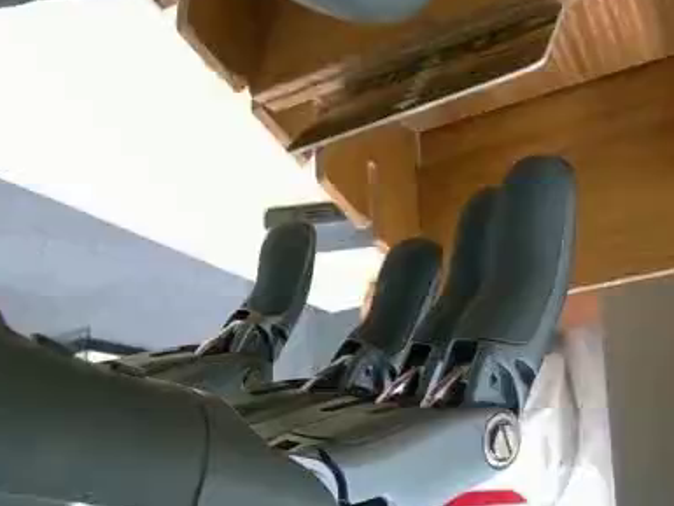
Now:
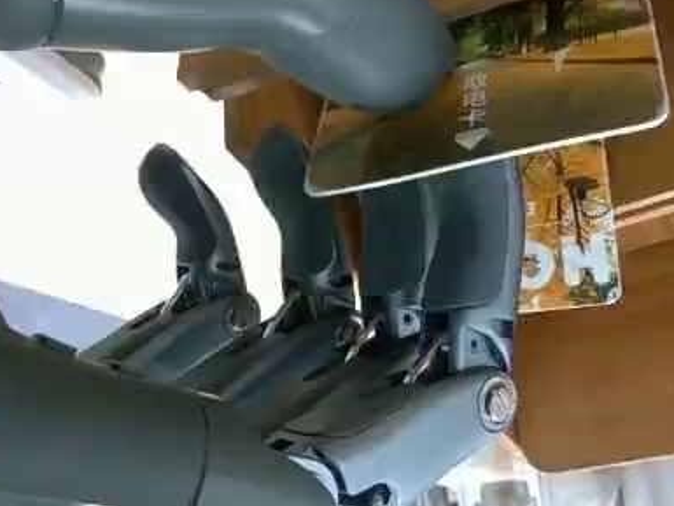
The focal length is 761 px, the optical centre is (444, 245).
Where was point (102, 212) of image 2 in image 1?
[14, 69]
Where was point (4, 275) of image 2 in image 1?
out of view
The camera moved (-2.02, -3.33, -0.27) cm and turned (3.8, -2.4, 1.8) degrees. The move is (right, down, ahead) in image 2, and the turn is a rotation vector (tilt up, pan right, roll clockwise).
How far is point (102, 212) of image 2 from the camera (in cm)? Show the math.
Match in image 1: (14, 69)
Lens distortion: small
Without the rotation = (14, 69) rotated by (-3.8, 2.4, -1.8) degrees = (56, 137)
Disparity in y = 137 - 212 = -75 px
Pixels from centre = 137 - 245 = -108 px
Depth = (focal length * move down - pixels from centre * move ahead) / disparity = (761 * (-3.33) - (-108) * (-0.27)) / (-75) = (-2534.13 - 29.16) / (-75) = -2563.29 / (-75) = 34.2 cm
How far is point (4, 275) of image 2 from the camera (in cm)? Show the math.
Match in image 1: out of view, so can't triangulate
Depth by eye ≈ 38.4 cm
